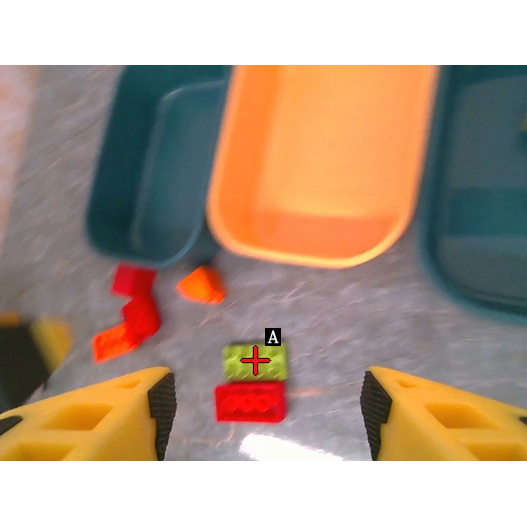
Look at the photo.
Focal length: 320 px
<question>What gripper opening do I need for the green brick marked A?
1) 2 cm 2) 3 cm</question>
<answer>2) 3 cm</answer>
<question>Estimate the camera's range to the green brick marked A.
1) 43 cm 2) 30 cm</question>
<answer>2) 30 cm</answer>
